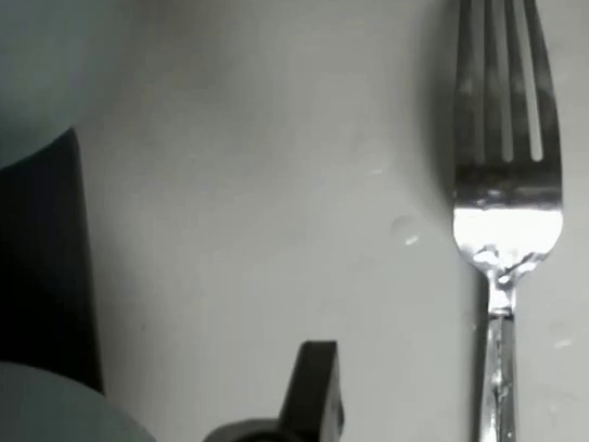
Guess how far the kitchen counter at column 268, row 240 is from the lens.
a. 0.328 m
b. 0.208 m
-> b
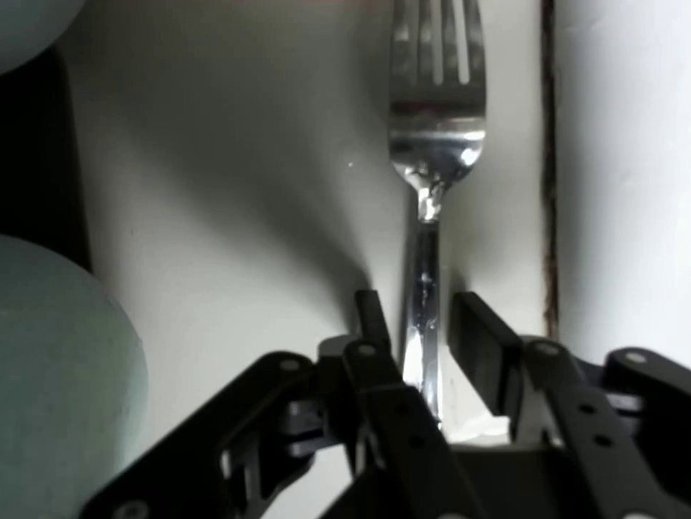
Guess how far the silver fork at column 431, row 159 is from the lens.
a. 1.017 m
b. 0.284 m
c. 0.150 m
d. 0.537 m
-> c
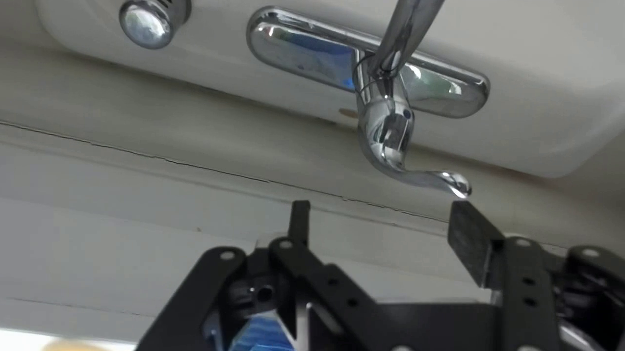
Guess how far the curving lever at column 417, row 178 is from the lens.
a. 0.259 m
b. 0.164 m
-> a
